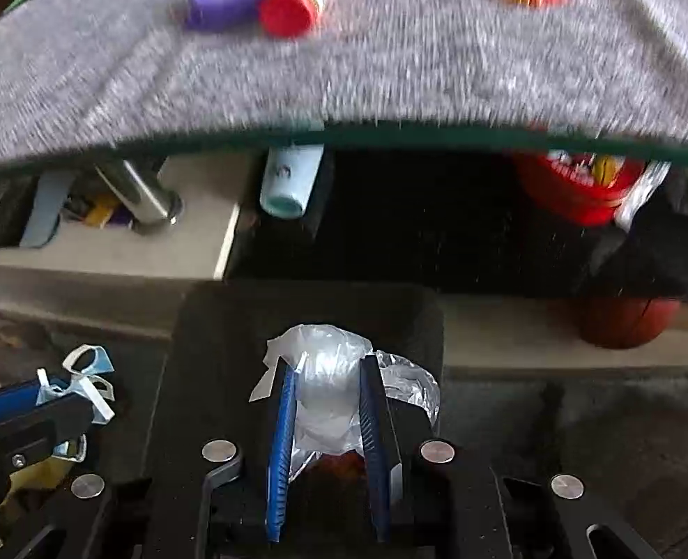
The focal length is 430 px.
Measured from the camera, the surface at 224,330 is 0.29 meters away.
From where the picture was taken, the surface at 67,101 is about 0.20 meters away.
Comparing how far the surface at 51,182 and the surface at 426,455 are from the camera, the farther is the surface at 51,182.
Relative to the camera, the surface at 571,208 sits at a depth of 0.30 meters.
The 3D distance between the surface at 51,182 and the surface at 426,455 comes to 0.49 meters.
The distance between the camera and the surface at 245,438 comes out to 0.08 meters.
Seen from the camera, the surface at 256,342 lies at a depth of 0.28 meters.
